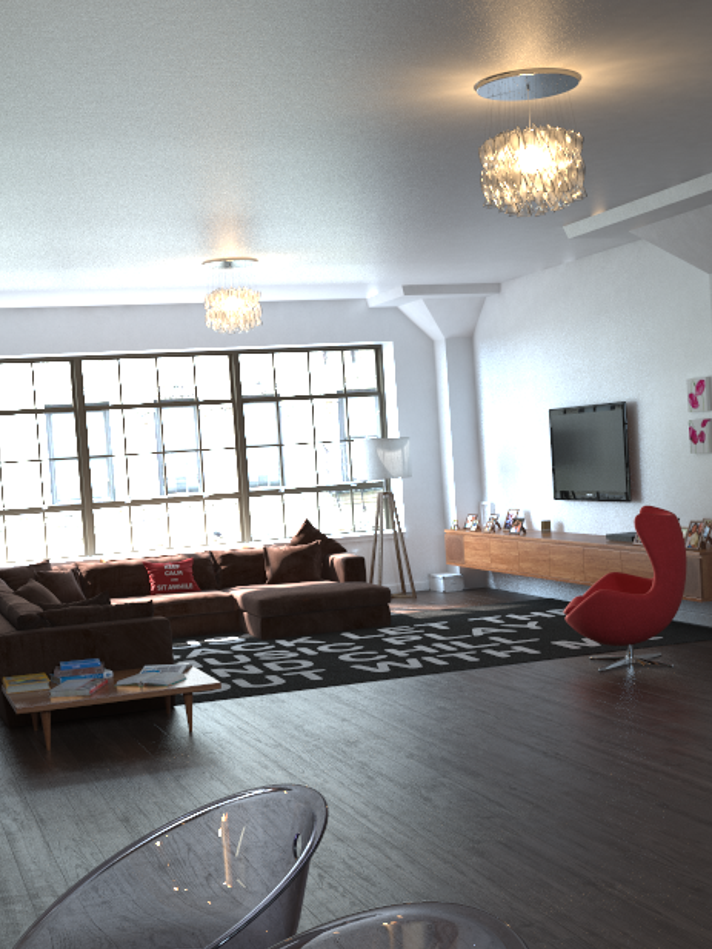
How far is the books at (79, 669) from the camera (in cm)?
793.8
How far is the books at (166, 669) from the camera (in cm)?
804.1
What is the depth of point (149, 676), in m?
7.645
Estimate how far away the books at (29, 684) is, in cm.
777.4
